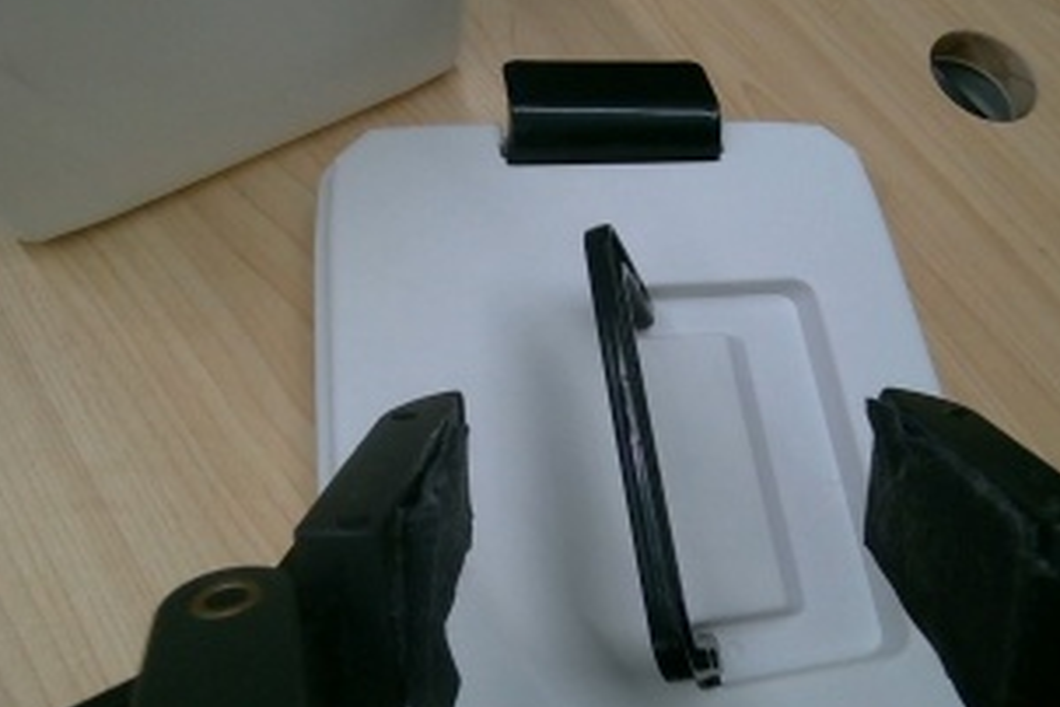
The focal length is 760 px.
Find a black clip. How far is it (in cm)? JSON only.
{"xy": [610, 110], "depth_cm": 23.0}
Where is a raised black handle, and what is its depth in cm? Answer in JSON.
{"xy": [645, 446], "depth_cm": 16.0}
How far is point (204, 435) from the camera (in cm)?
21.4
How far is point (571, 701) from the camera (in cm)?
17.9
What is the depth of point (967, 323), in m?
0.273
